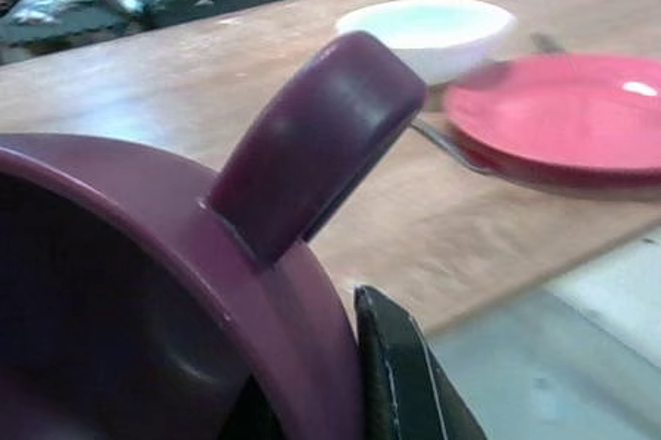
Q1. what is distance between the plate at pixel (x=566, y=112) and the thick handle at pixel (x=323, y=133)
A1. 44.4 cm.

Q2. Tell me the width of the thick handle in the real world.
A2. 1.4 cm.

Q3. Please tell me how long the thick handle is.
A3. 2.9 cm.

